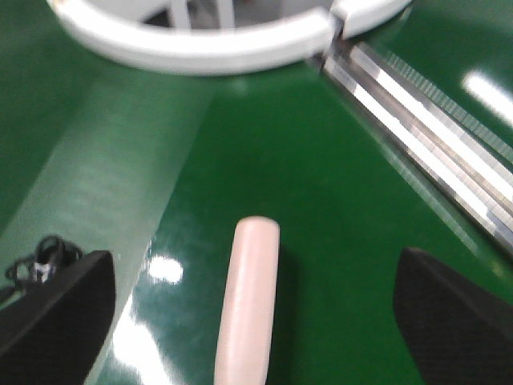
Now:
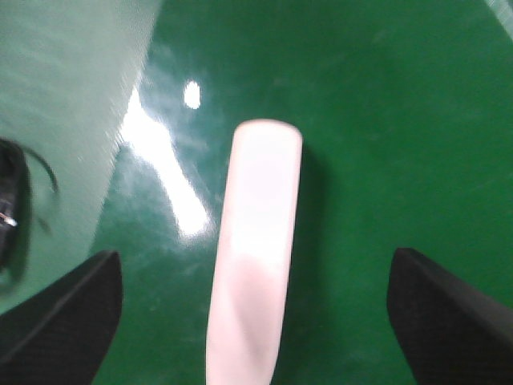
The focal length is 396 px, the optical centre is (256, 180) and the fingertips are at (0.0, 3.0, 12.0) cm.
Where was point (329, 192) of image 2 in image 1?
[300, 277]
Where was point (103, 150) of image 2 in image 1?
[136, 253]
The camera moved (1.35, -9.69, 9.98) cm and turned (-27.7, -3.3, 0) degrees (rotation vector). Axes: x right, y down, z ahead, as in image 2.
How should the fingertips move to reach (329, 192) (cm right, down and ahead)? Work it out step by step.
Match in image 1: (300, 277)
Lens distortion: small
Corrected for the turn = (300, 277) rotated by (27.7, 3.3, 0) degrees = (324, 82)
Disparity in y = 82 - 192 = -110 px
Pixels from centre = 82 - 180 = -98 px
Depth = (focal length * move down - pixels from centre * move ahead) / disparity = (396 * (-9.69) - (-98) * 9.98) / (-110) = (-3837.24 - (-978.04)) / (-110) = -2859.2 / (-110) = 26.0 cm
Right of the camera = (x - centre x) * depth / focal length = (329 - 256) * 26.0 / 396 = 4.8 cm
Down from the camera = (y - centre y) * depth / focal length = (192 - 180) * 26.0 / 396 = 0.8 cm
Offset = (right, down, depth) - fingertips = (4.8, 0.8, 26.0) - (0.0, 3.0, 12.0) = (4.8, -2.2, 14.0) cm
Is that point where the fingertips would close? no
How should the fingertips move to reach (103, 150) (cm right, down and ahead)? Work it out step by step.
Match in image 1: (136, 253)
Lens distortion: small
Corrected for the turn = (136, 253) rotated by (27.7, 3.3, 0) degrees = (158, 57)
Disparity in y = 57 - 150 = -93 px
Pixels from centre = 57 - 180 = -123 px
Depth = (focal length * move down - pixels from centre * move ahead) / disparity = (396 * (-9.69) - (-123) * 9.98) / (-93) = (-3837.24 - (-1227.54)) / (-93) = -2609.7 / (-93) = 28.1 cm
Right of the camera = (x - centre x) * depth / focal length = (103 - 256) * 28.1 / 396 = -10.9 cm
Down from the camera = (y - centre y) * depth / focal length = (150 - 180) * 28.1 / 396 = -2.1 cm
Offset = (right, down, depth) - fingertips = (-10.9, -2.1, 28.1) - (0.0, 3.0, 12.0) = (-10.9, -5.1, 16.1) cm
Is that point where the fingertips would close? no
